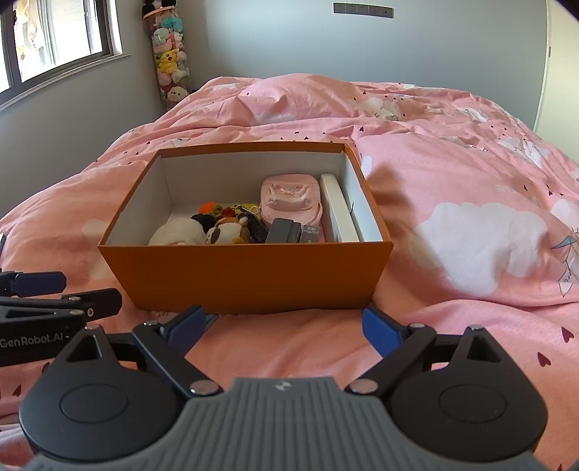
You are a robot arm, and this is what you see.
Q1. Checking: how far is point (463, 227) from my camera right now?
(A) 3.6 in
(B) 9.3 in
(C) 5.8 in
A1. (B)

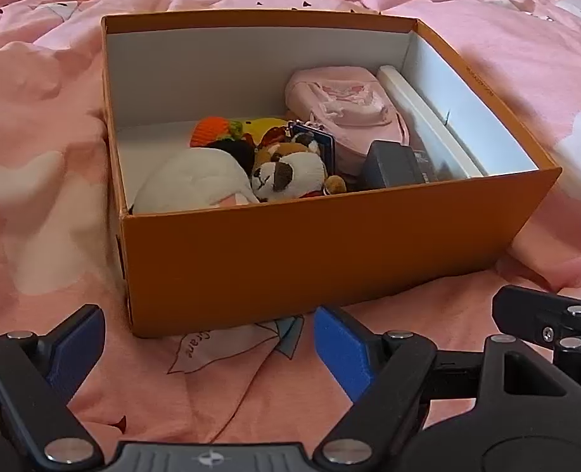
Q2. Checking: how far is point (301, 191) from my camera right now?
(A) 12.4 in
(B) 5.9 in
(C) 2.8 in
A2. (A)

